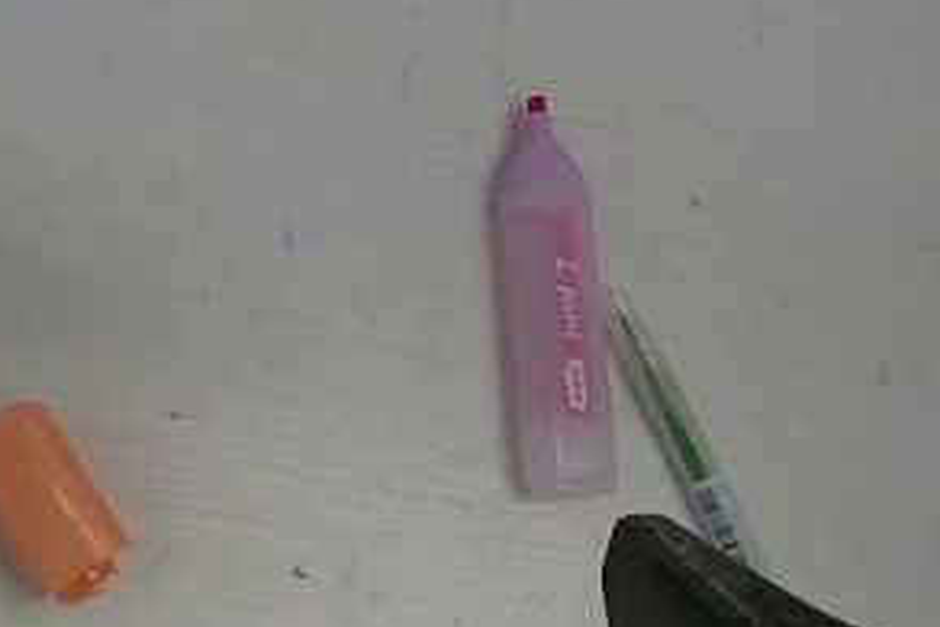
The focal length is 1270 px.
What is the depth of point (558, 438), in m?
0.307
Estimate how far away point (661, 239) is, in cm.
33.3
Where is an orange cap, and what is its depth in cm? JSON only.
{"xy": [43, 506], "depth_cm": 27.4}
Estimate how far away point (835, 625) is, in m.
0.105
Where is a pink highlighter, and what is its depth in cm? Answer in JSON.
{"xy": [558, 384], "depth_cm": 30.7}
